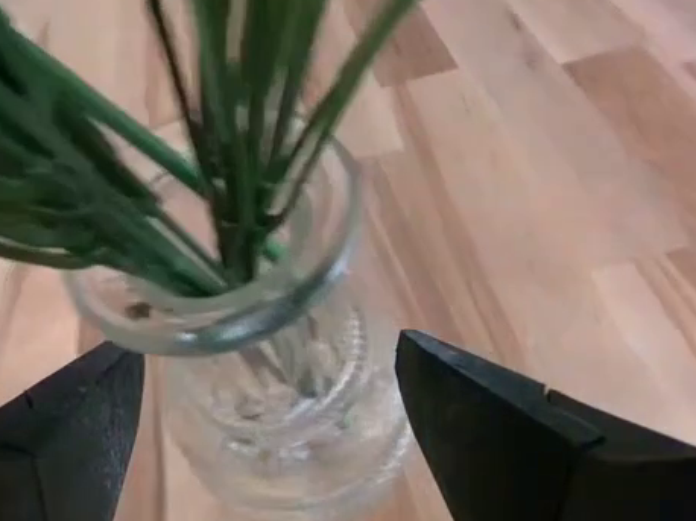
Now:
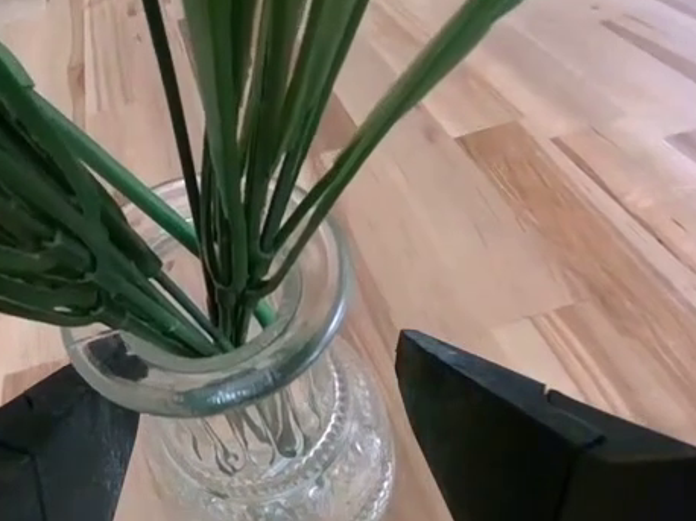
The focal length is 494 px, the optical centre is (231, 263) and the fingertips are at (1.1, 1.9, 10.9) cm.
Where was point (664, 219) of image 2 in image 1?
out of view
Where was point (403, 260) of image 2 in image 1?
[492, 194]
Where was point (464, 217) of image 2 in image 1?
[565, 151]
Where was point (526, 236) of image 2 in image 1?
[638, 171]
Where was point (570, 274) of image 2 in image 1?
[687, 213]
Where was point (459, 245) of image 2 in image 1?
[557, 180]
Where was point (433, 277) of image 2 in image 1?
[524, 214]
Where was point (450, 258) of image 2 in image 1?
[546, 195]
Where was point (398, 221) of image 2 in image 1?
[489, 153]
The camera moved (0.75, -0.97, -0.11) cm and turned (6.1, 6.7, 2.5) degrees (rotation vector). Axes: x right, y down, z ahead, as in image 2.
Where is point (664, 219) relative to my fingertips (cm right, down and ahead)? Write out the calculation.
Match in image 1: out of view, so can't triangulate
Estimated depth: about 22.2 cm
Right of the camera: about 19.8 cm
Down from the camera: about -2.0 cm
Offset = (right, down, depth) - fingertips = (19.8, -2.0, 22.2) - (1.1, 1.9, 10.9) = (18.7, -3.9, 11.3) cm
Between the fingers? no
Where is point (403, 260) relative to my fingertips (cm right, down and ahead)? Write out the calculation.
Match in image 1: (492, 194)
Lens distortion: small
Without the rotation = (492, 194) rotated by (-6.1, -6.7, -2.5) degrees = (418, 240)
Disparity in y = 240 - 260 = -20 px
Pixels from centre = 240 - 263 = -23 px
Depth = (focal length * move down - pixels from centre * move ahead) / disparity = (494 * (-0.97) - (-23) * (-0.11)) / (-20) = (-479.18 - 2.53) / (-20) = -481.71 / (-20) = 24.1 cm
Right of the camera = (x - centre x) * depth / focal length = (403 - 231) * 24.1 / 494 = 8.4 cm
Down from the camera = (y - centre y) * depth / focal length = (260 - 263) * 24.1 / 494 = -0.1 cm
Offset = (right, down, depth) - fingertips = (8.4, -0.1, 24.1) - (1.1, 1.9, 10.9) = (7.3, -2.0, 13.2) cm
Between the fingers? no
